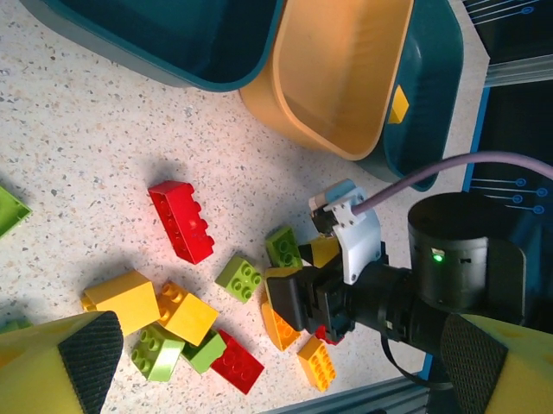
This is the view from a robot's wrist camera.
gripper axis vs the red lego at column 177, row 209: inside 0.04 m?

No

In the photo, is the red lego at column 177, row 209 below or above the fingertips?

Above

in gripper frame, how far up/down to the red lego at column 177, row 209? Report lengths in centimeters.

down: 4.2

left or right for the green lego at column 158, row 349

left

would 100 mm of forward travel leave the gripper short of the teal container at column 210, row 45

Yes

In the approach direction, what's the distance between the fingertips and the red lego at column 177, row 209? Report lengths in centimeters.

15.2

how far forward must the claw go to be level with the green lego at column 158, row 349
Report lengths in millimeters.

107

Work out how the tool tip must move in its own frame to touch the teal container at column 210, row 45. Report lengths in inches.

left: 2.4; up: 2.6; forward: 9.3

